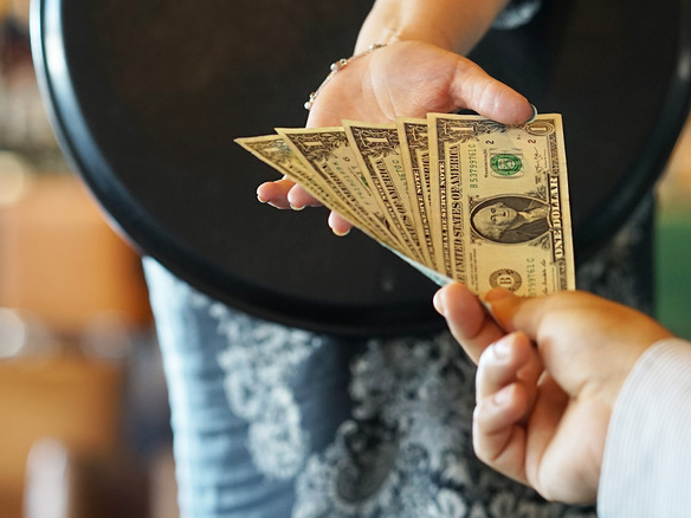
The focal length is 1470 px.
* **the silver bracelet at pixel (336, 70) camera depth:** 31.5 inches
